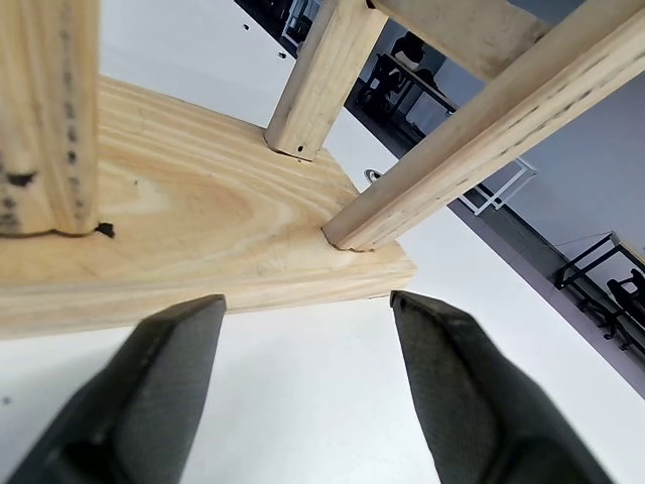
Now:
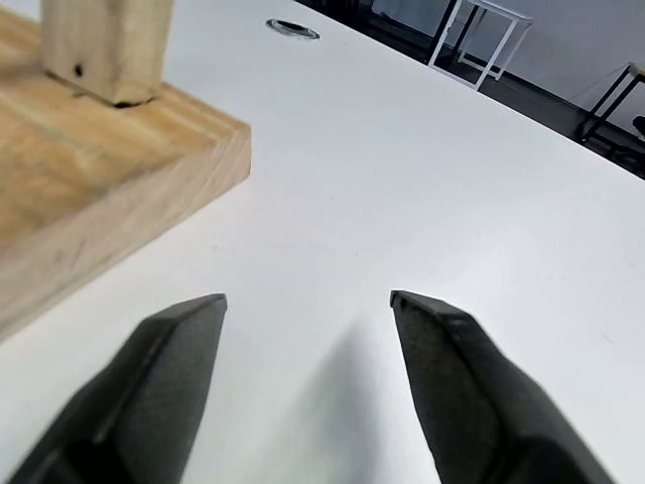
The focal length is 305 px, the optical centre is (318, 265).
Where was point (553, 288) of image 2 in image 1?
out of view
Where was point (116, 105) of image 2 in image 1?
moved
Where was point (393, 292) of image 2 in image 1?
on the gripper
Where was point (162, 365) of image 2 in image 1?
on the gripper
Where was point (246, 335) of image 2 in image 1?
out of view
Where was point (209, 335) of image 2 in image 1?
on the gripper
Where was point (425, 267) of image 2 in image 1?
out of view
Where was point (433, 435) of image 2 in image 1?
on the gripper
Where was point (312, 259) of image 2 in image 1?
out of view
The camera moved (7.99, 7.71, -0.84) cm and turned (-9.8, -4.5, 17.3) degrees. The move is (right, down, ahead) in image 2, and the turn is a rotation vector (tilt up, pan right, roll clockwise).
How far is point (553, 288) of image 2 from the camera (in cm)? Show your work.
Match in image 1: out of view, so can't triangulate
Depth ~ 17.1 cm
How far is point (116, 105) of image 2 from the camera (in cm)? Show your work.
Match in image 1: it moved, so can't triangulate
Depth ~ 14.3 cm
